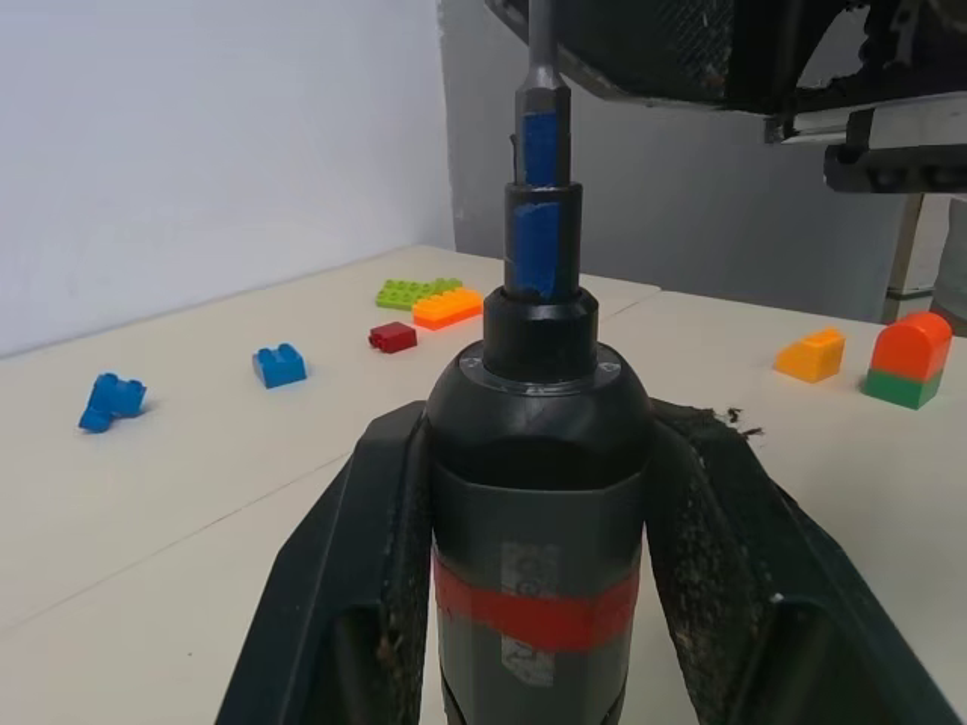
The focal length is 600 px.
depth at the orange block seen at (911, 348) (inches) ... 15
